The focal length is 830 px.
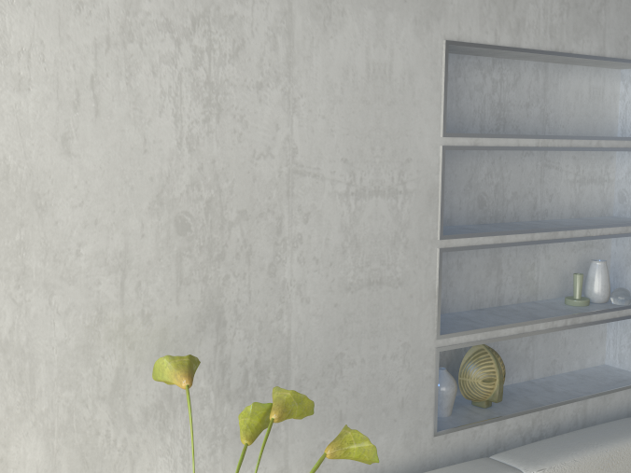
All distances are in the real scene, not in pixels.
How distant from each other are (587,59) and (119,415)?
158 centimetres

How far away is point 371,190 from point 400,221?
0.11m

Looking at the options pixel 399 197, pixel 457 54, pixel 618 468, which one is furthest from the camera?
pixel 457 54

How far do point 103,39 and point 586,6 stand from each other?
1328 mm

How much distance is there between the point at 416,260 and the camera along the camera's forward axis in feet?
6.54

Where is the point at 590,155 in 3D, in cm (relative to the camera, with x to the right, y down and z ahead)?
(88, -26, 259)

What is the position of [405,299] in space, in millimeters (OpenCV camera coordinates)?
(218, 151, 1990)

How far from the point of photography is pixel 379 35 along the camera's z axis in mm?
1866

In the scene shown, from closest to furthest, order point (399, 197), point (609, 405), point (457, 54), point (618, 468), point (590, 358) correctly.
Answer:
point (399, 197) < point (618, 468) < point (457, 54) < point (609, 405) < point (590, 358)

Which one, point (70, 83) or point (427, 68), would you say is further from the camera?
point (427, 68)

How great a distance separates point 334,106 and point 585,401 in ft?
3.98

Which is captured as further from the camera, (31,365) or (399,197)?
(399,197)

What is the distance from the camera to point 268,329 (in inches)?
70.9

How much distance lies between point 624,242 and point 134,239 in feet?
5.57

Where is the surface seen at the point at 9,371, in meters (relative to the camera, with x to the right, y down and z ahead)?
(-0.55, 0.24, 1.53)

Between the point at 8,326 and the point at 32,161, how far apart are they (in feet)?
0.98

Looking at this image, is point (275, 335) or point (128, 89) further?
point (275, 335)

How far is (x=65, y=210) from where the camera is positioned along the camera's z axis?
1550 mm

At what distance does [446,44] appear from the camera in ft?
6.44

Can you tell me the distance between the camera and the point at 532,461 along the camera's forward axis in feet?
6.57

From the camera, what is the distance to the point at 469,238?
6.81 feet

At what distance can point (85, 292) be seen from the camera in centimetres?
159

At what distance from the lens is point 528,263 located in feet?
8.20
